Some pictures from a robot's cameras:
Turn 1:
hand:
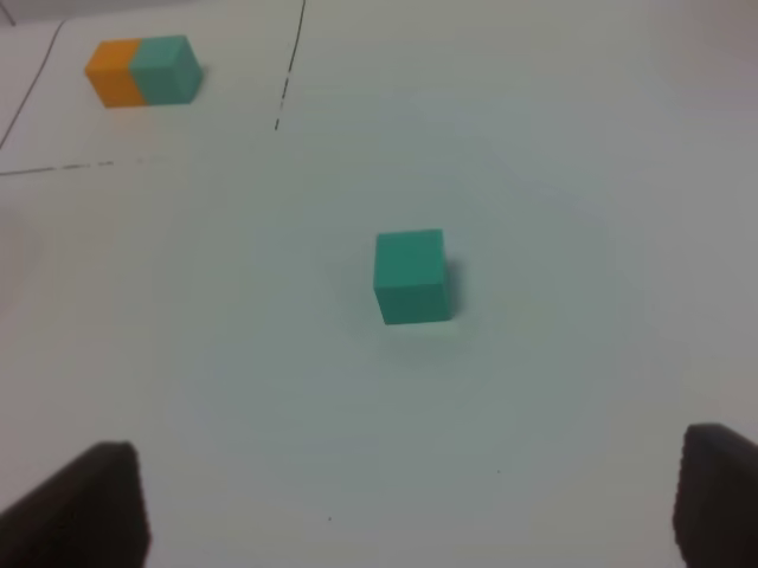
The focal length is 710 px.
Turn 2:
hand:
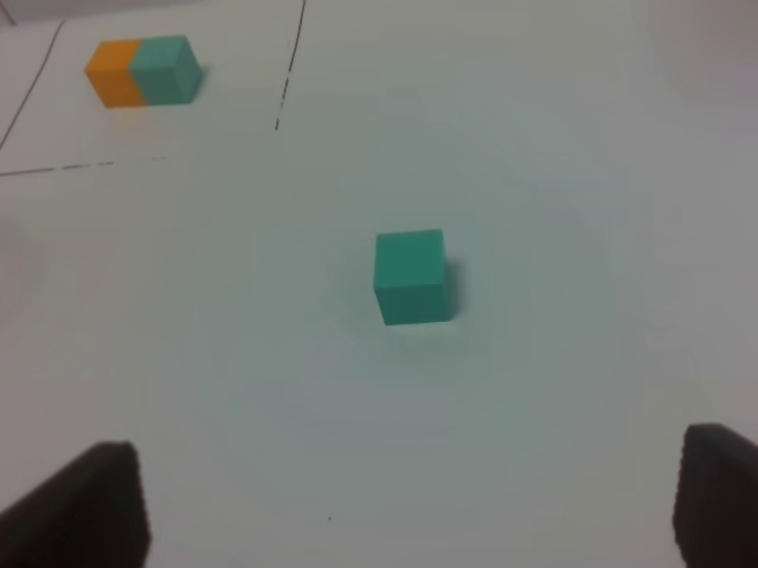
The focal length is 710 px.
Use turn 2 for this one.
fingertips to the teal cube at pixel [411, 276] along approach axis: 28 centimetres
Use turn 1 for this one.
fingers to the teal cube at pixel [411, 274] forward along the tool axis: 28 centimetres
